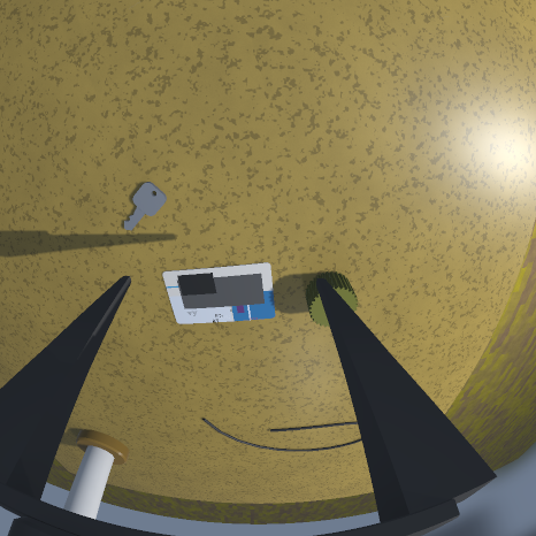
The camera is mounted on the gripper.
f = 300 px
**Which ways, and how much each, should the gripper shift so its fingertips land on the gear?**
80 mm right, 33 mm down and 44 mm forward.

**How far should the end effector advance along its axis to be level with the card?**
67 mm.

**How much further along its pointing direction must the tool tip go to reach the level of the key?**
68 mm.

**Is the gripper to the left of the key in the image?**
No.

**Is the gripper going to be short of the point at (37, 311) even after moving 40 mm in the direction it points?**
Yes.

**Q: in the gripper frame, how should the end effector translate to align with the card?**
6 mm left and 56 mm down.

